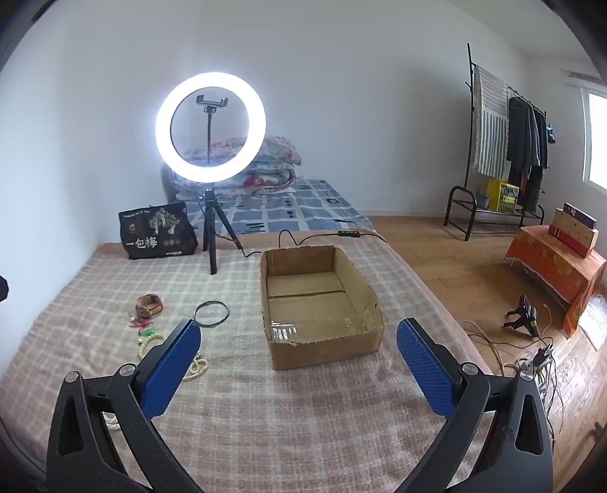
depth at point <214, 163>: 49cm
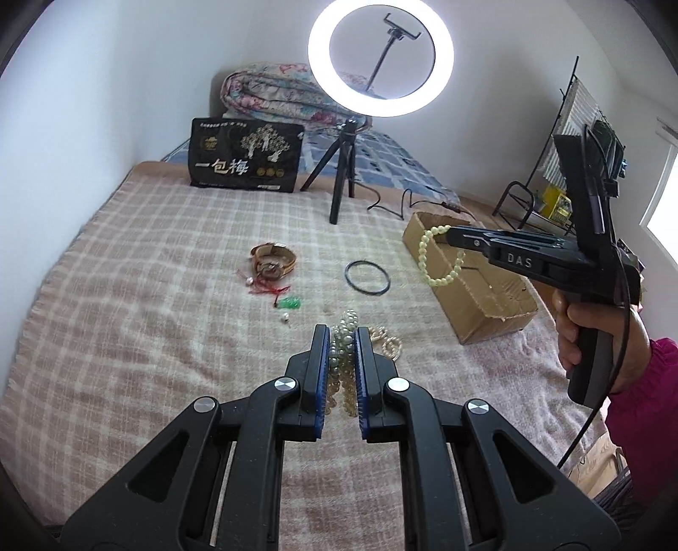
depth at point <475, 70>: 127cm
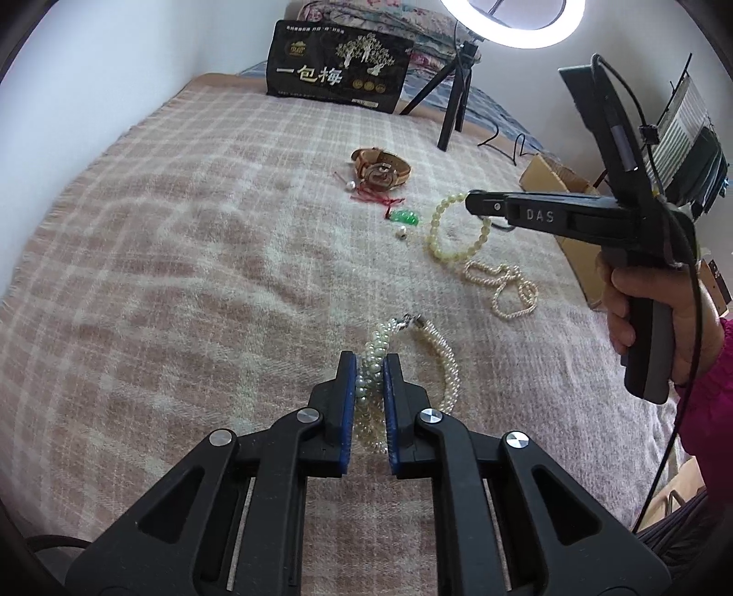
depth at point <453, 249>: 24cm
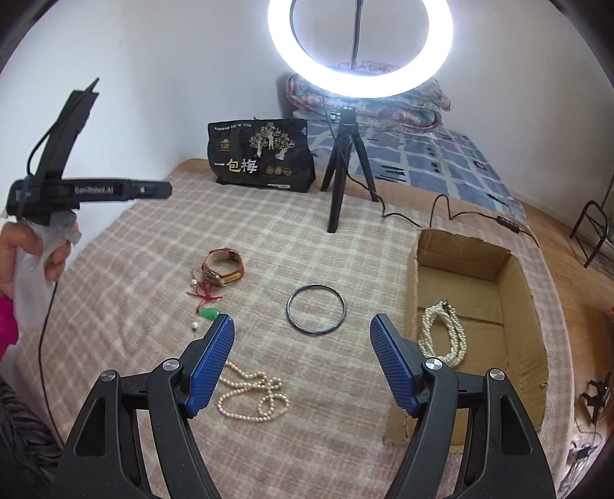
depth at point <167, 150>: 54cm
